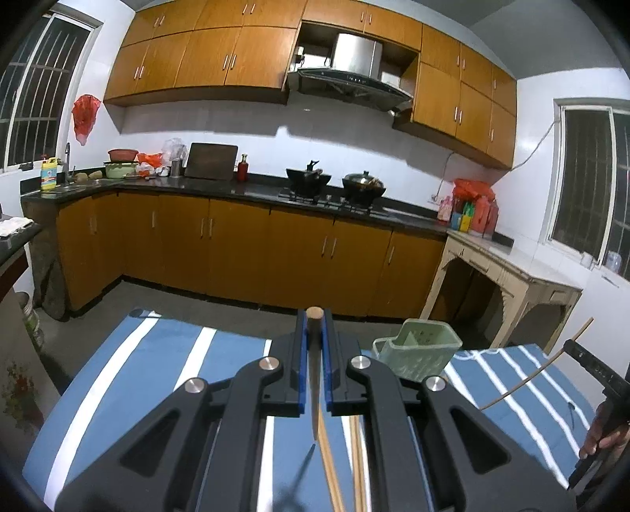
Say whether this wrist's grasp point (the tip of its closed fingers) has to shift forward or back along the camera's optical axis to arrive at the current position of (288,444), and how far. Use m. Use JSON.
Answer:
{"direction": "forward", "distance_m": 0.128}

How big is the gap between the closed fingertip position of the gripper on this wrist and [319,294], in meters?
1.49

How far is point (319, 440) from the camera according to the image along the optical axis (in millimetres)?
270

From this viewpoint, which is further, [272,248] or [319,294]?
[319,294]

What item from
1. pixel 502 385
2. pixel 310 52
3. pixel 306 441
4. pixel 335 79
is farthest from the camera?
pixel 310 52

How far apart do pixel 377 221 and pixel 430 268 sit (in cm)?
54.5

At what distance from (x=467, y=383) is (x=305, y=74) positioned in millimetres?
1721

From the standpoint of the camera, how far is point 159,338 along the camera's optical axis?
14.87 inches

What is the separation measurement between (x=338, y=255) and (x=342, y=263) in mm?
65

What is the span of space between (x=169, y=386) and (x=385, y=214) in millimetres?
1615

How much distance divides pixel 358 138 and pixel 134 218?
1819mm

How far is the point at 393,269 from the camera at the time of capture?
156.6 cm

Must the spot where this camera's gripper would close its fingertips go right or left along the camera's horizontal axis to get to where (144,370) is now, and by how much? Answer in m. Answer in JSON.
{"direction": "left", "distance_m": 0.283}

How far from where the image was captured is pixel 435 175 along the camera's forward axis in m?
1.92

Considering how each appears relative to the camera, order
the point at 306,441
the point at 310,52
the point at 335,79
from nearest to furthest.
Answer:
1. the point at 306,441
2. the point at 335,79
3. the point at 310,52

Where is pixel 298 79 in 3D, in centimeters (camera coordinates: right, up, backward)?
(-11.0, 122.9, -134.8)

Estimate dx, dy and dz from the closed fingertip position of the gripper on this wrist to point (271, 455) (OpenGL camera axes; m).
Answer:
(-0.057, -0.226, -0.105)

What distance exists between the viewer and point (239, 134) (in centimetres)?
172.3

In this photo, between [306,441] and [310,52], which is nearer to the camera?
[306,441]

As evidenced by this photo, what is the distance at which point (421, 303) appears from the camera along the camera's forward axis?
168.7 cm

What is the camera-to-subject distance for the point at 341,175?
6.181 feet

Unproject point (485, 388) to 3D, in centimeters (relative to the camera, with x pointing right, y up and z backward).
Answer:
(39.1, -30.0, -39.0)

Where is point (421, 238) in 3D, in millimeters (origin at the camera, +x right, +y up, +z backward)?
(711, 122, -1497)

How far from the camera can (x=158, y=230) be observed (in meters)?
1.37

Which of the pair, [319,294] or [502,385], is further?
[319,294]

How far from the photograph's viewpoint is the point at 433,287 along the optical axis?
1542 mm

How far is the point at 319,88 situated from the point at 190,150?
1143 millimetres
